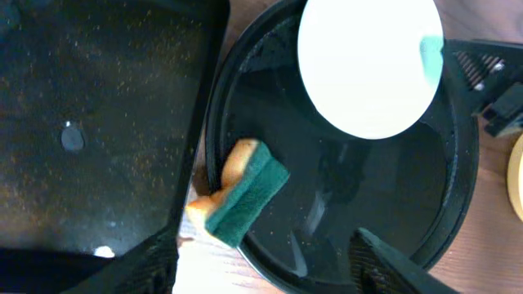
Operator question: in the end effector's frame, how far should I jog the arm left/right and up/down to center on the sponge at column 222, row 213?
Left by 0.033 metres, down by 0.074 metres.
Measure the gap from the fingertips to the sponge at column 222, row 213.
0.132 metres.
